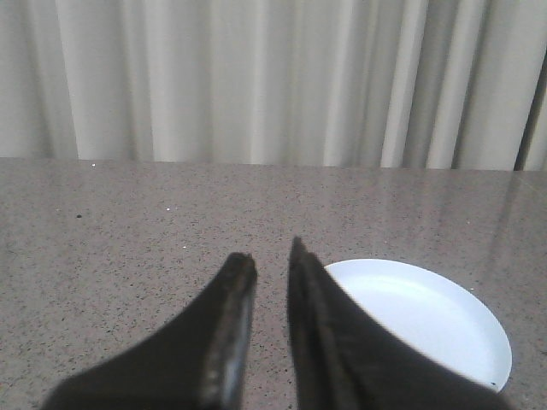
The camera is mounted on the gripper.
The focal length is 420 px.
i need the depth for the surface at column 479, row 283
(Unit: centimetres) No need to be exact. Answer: approx. 45 centimetres
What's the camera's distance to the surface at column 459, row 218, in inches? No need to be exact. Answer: approx. 23 inches
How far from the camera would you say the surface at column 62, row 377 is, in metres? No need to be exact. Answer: approx. 0.33 metres
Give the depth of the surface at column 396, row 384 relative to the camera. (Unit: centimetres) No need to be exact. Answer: approx. 6 centimetres
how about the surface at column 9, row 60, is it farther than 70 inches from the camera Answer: no
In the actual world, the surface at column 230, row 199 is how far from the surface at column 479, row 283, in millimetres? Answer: approx. 341 millimetres
